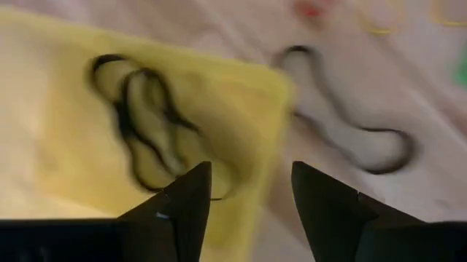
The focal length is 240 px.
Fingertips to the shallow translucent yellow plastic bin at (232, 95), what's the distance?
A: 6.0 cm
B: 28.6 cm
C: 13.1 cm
C: 13.1 cm
